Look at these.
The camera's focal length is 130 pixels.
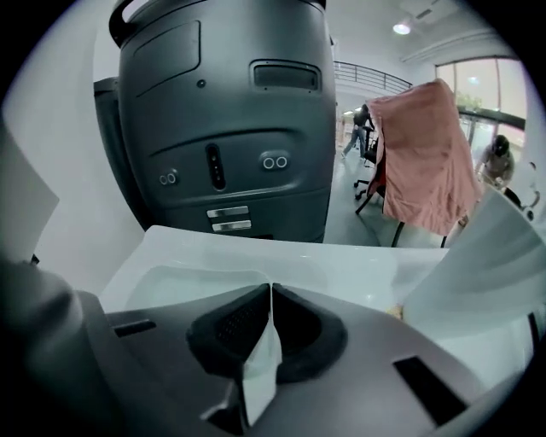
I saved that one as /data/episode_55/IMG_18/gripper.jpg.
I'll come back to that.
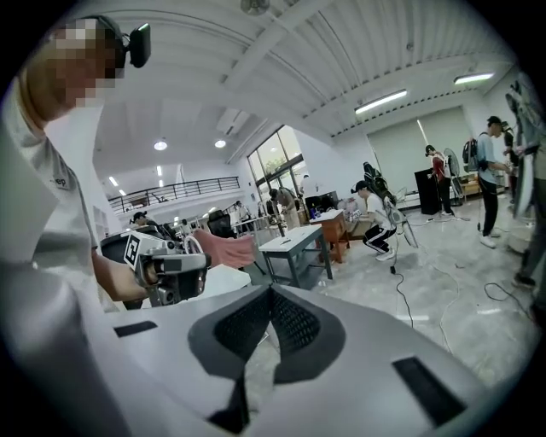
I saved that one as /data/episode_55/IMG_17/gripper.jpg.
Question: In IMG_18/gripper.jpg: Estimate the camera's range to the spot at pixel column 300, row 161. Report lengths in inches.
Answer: 9.4in

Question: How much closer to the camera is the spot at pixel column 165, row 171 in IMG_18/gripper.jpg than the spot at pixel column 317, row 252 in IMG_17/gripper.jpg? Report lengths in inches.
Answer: 53.6in

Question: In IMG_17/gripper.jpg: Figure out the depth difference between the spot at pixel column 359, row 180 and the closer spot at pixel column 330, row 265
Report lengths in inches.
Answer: 80.7in

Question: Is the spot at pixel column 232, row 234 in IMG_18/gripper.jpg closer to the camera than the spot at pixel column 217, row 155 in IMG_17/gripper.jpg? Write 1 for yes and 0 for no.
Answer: 1

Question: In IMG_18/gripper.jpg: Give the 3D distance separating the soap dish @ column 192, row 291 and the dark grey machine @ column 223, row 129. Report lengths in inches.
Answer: 9.6in

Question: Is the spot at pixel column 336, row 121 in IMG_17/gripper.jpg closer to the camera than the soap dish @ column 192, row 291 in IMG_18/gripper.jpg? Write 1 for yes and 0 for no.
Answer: 0

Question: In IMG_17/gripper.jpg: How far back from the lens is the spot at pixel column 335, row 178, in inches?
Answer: 159.9in

